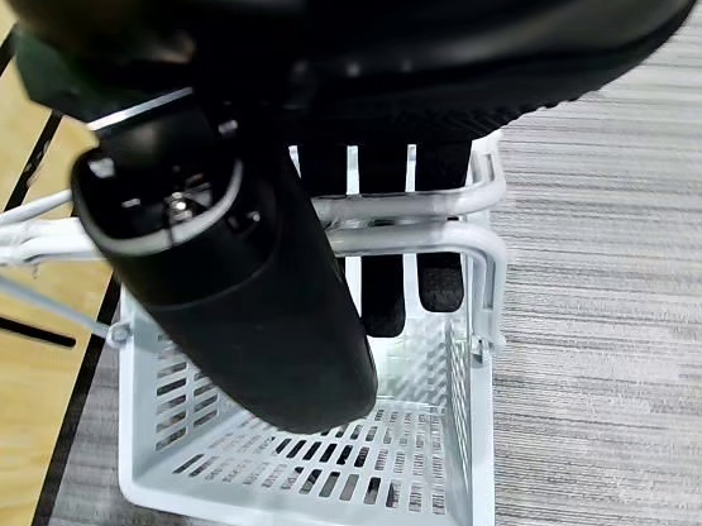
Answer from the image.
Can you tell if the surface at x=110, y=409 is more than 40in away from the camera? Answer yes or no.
no
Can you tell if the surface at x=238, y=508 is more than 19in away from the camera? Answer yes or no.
no
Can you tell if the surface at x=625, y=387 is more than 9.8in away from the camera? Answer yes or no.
yes
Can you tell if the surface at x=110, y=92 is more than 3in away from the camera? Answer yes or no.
no
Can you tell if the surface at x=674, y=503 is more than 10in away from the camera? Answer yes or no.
yes
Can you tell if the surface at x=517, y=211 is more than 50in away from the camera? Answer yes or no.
no
